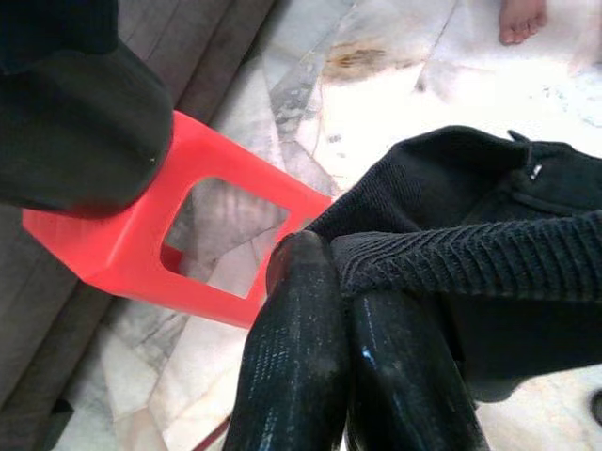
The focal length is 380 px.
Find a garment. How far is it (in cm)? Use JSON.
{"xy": [509, 288], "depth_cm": 5.9}
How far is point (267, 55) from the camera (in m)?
1.028
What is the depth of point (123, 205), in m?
0.482
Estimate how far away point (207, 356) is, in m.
0.859
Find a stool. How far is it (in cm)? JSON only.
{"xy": [118, 253], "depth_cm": 48.9}
